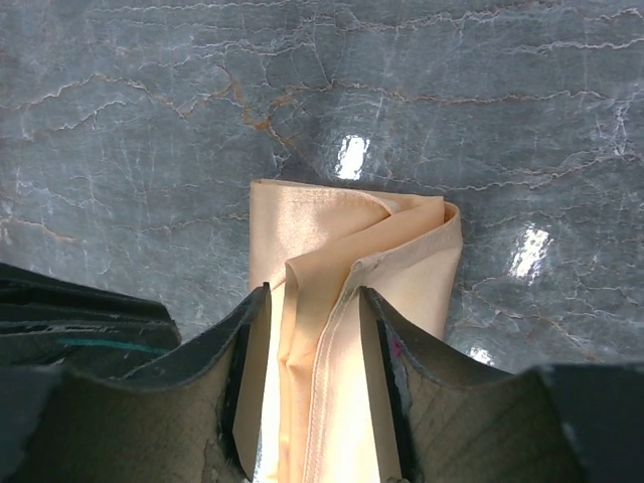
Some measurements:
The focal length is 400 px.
In the direction the fingers point, how far is the cream cloth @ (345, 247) ahead of the jaws in centimeters? Leave out the unit.
1.4
Right or left: which way to slide the gripper toward the cream cloth?
right
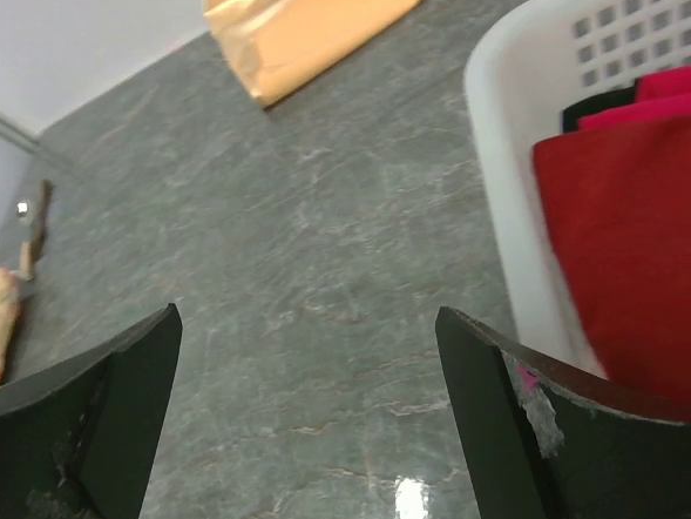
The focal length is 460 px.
In the direction the fingers point, how far is the basket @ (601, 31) ahead of the jaws in centimeters? Leave out the unit.
13.5
Right or left: which way to slide the gripper toward the basket?
right
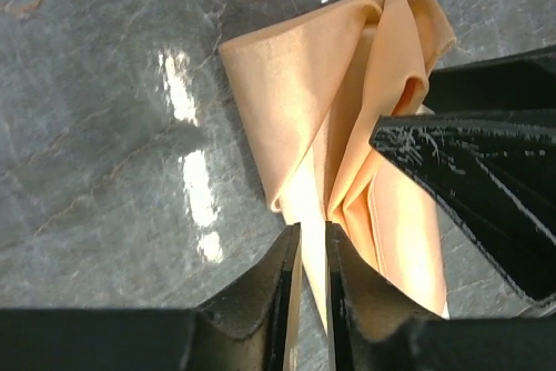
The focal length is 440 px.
In the direction the fingers point, how far is the cloth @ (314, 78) ahead of the jaws in centimeters? Leave out the unit.
6.2
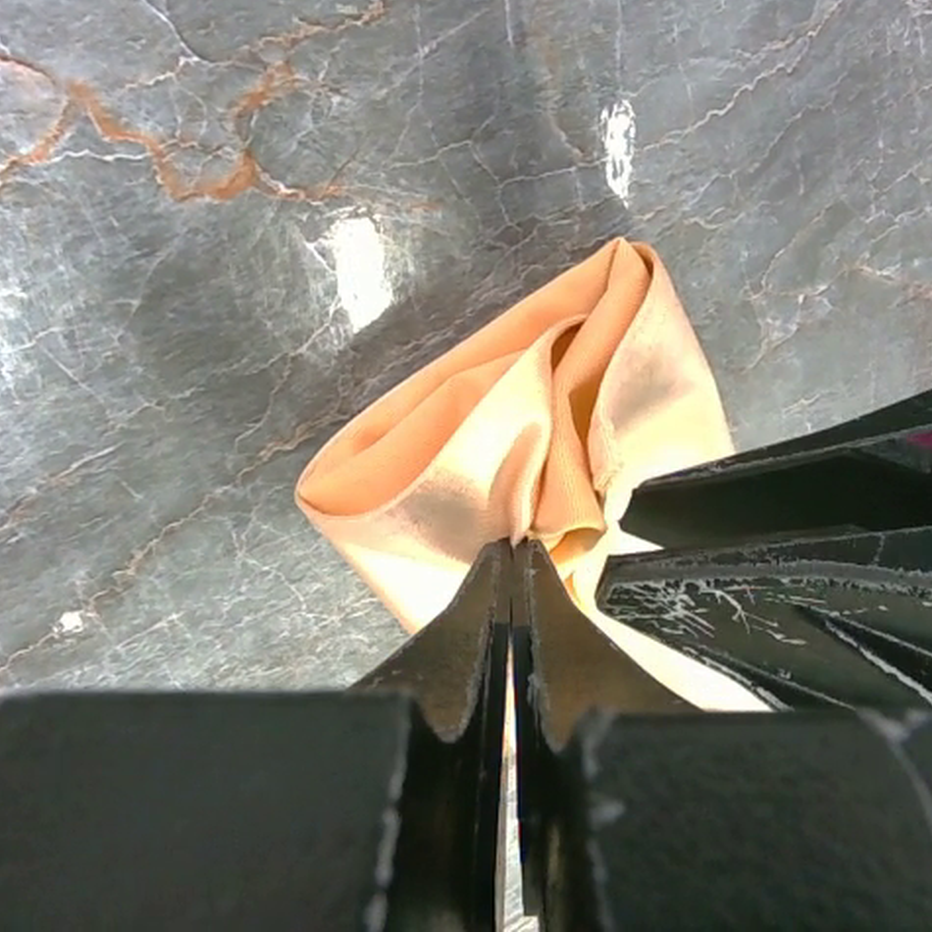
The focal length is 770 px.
In the direction the fingers point, how far is the cloth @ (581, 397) ahead of the jaws in centimeters? Leave out the unit.
2.6
